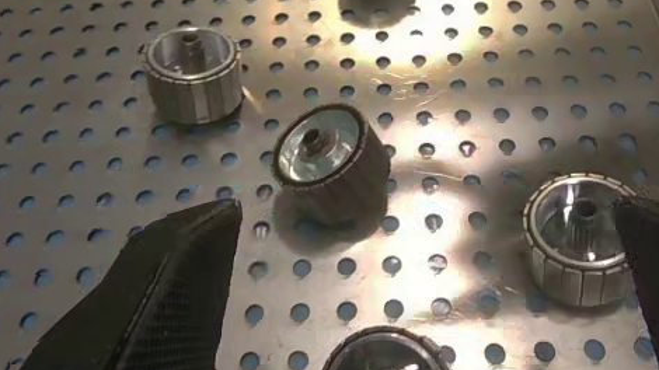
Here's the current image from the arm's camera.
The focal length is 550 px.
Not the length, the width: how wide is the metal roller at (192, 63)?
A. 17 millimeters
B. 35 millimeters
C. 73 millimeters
B. 35 millimeters
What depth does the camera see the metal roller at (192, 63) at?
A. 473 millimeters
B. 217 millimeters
B. 217 millimeters
